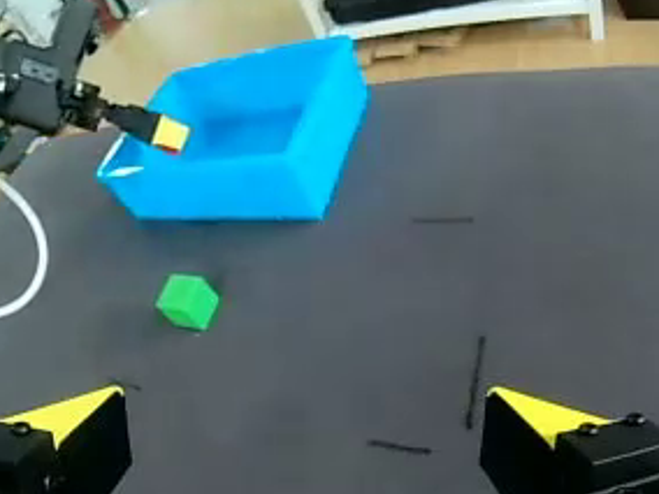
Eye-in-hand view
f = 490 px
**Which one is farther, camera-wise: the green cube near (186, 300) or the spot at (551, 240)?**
green cube near (186, 300)

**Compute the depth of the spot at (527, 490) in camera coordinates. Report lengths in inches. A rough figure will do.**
3

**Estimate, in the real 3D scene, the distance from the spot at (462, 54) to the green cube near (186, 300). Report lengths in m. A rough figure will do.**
1.67

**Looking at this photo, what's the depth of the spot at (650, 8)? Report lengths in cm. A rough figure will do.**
143

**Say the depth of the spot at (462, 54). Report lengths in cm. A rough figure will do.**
171

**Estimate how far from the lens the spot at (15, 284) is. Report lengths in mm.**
508

